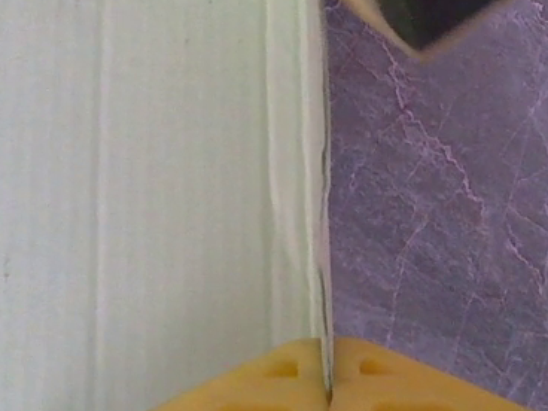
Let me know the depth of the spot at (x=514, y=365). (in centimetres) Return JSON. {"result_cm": 14.0}
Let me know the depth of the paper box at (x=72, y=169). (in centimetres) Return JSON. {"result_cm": 12.4}
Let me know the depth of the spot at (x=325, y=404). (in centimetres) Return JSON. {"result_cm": 7.3}
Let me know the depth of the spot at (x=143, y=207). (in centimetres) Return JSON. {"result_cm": 12.6}
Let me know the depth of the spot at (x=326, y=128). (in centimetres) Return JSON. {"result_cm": 13.4}
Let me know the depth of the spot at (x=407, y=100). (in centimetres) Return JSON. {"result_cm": 13.9}
